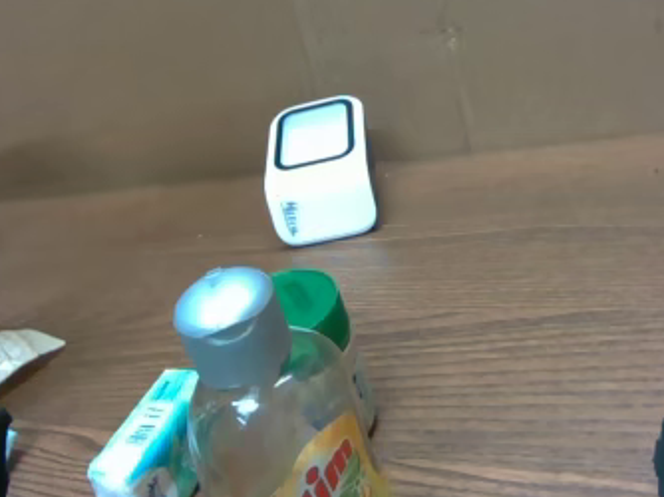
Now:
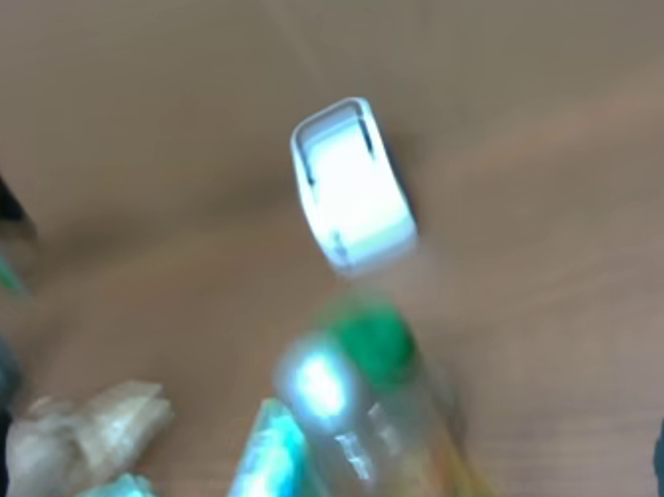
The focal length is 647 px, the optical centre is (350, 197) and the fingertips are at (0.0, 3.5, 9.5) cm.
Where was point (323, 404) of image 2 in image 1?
[219, 317]
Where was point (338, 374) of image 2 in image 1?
[248, 289]
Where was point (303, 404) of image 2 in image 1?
[195, 318]
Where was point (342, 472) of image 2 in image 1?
[225, 426]
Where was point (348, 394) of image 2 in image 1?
[253, 313]
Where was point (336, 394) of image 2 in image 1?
[240, 308]
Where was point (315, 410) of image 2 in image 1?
[206, 323]
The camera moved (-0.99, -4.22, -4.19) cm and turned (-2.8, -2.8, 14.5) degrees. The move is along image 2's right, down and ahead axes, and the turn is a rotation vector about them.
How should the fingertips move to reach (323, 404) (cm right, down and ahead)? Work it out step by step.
In image 1: (219, 317)
Lens distortion: small
Without the rotation = (219, 317) rotated by (2.8, 2.8, -14.5) degrees = (282, 309)
Shift in y = 309 - 404 = -95 px
Pixels from centre = 309 - 197 = 112 px
Depth = (focal length * move down - pixels from centre * move ahead) / shift = (647 * (-4.22) - 112 * (-4.19)) / (-95) = (-2730.34 - (-469.28)) / (-95) = -2261.06 / (-95) = 23.8 cm
Right of the camera = (x - centre x) * depth / focal length = (323 - 350) * 23.8 / 647 = -1.0 cm
Down from the camera = (y - centre y) * depth / focal length = (404 - 197) * 23.8 / 647 = 7.6 cm
From the fingertips = (right, down, depth) - fingertips = (-1.0, 7.6, 23.8) - (0.0, 3.5, 9.5) = (-1.0, 4.1, 14.3) cm
Between the fingers? no
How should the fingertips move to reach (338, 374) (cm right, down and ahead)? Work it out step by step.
In image 1: (248, 289)
Lens distortion: small
Without the rotation = (248, 289) rotated by (2.8, 2.8, -14.5) degrees = (302, 275)
Shift in y = 275 - 374 = -99 px
Pixels from centre = 275 - 197 = 78 px
Depth = (focal length * move down - pixels from centre * move ahead) / shift = (647 * (-4.22) - 78 * (-4.19)) / (-99) = (-2730.34 - (-326.82)) / (-99) = -2403.52 / (-99) = 24.3 cm
Right of the camera = (x - centre x) * depth / focal length = (338 - 350) * 24.3 / 647 = -0.5 cm
Down from the camera = (y - centre y) * depth / focal length = (374 - 197) * 24.3 / 647 = 6.6 cm
From the fingertips = (right, down, depth) - fingertips = (-0.5, 6.6, 24.3) - (0.0, 3.5, 9.5) = (-0.5, 3.1, 14.8) cm
Between the fingers? no
